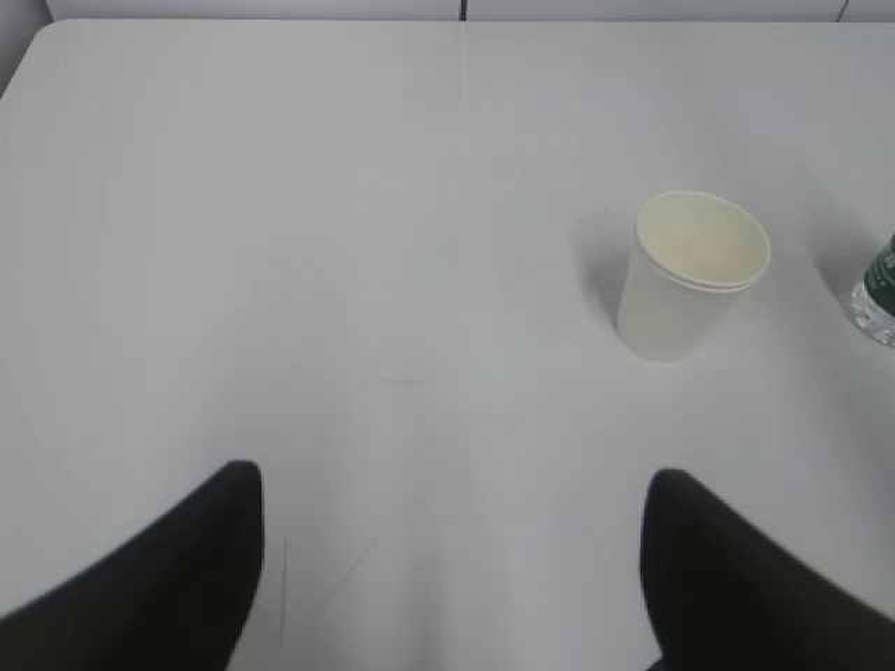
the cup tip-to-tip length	9.8 centimetres.
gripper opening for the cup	6.5 centimetres.
